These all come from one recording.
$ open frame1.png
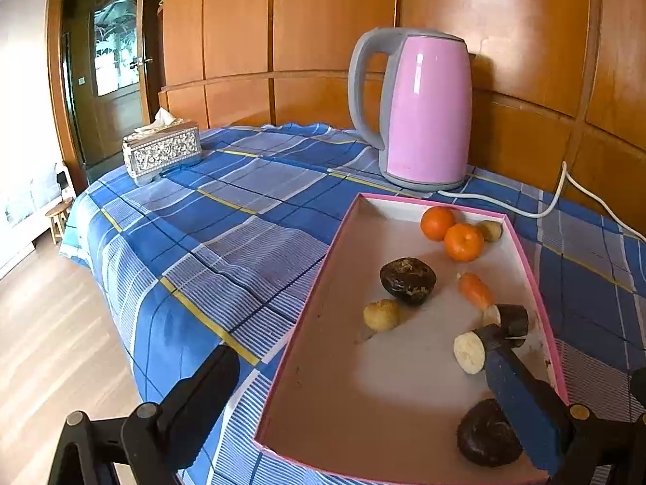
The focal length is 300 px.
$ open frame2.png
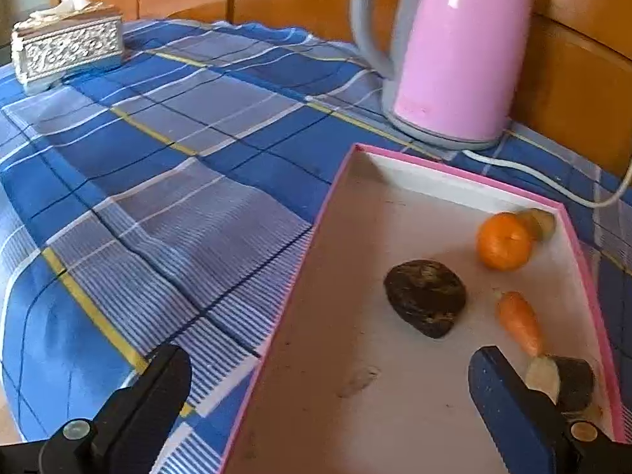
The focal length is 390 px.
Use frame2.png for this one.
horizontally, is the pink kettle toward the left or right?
right

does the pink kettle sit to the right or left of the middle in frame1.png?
right

